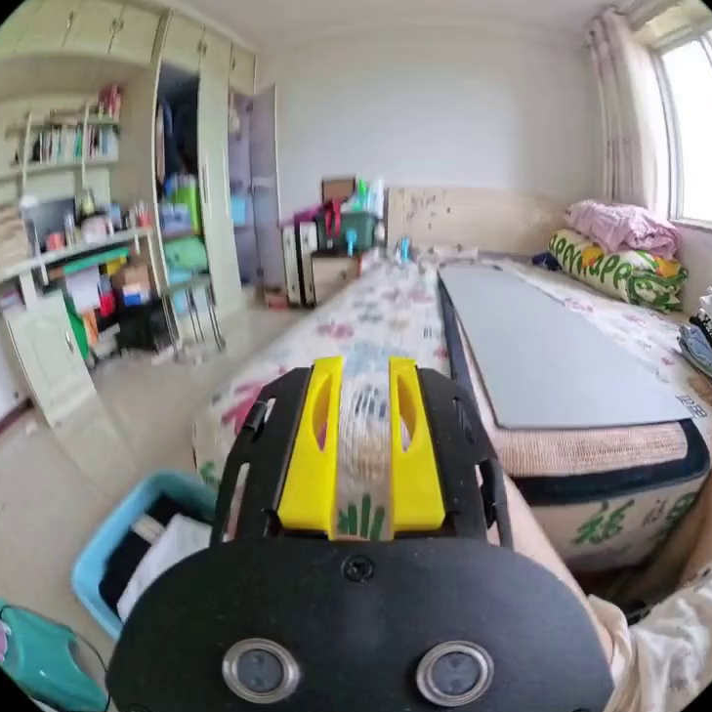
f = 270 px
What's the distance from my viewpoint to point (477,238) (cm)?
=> Maybe 341.5 cm.
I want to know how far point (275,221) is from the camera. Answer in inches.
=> Close to 163.8 in.
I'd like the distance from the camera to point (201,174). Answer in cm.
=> That's 304.3 cm.
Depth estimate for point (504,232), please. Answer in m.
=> 3.266 m, roughly.
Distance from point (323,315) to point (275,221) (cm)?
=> About 369.4 cm, straight-line.
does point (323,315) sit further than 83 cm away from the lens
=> Yep
